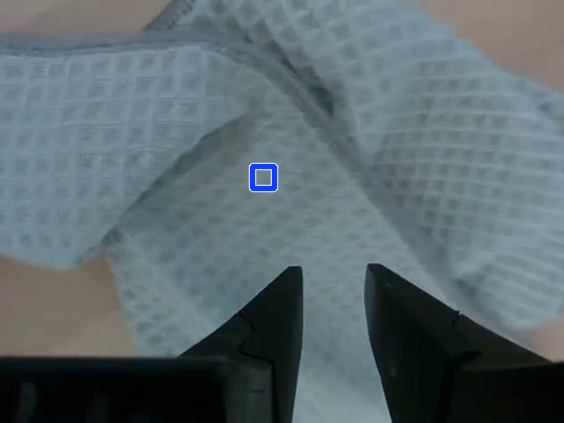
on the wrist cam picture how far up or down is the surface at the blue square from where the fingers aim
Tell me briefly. Should be 2.3 cm up.
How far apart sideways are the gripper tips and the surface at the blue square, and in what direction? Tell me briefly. Probably 1.9 cm to the left.
